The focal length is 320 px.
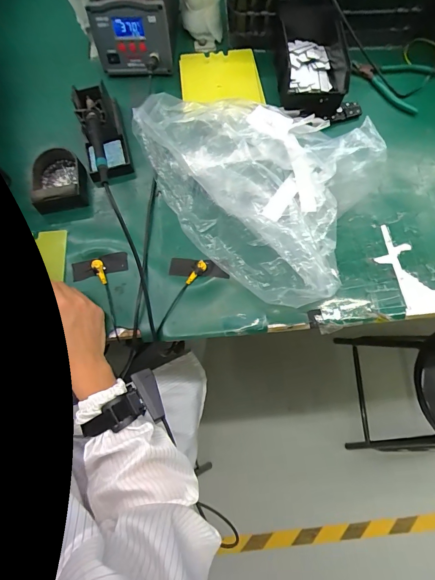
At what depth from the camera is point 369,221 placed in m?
0.501

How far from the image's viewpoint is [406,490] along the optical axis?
3.559ft

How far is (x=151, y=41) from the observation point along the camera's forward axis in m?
0.598

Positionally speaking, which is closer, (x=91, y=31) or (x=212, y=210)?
(x=212, y=210)

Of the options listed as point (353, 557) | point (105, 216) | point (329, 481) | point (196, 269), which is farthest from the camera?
point (353, 557)

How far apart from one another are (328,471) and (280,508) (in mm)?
203

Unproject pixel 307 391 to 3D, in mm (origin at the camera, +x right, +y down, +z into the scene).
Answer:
(322, 365, 1157)

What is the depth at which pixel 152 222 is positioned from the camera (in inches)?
19.86

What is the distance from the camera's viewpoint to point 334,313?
1.490 ft

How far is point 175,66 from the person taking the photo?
602mm

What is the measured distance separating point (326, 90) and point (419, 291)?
0.384 meters

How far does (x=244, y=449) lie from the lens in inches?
45.02

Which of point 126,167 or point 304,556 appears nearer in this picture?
point 126,167

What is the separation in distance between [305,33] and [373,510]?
53.04 inches

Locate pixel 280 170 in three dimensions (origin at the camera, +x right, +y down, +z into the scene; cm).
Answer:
(9.1, -17.2, 46.5)

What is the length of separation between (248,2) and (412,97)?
1.092 feet

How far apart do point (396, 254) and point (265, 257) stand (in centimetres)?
20.6

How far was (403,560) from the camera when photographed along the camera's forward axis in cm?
130.8

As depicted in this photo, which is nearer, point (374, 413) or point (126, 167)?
point (126, 167)

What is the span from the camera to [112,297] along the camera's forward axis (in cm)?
48.0

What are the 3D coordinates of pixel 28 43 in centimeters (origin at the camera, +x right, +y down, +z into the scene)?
(-36.1, -47.0, 61.7)

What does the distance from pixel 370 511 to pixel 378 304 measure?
98.6 centimetres

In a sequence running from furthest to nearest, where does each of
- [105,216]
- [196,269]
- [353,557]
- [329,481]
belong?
[353,557]
[329,481]
[105,216]
[196,269]
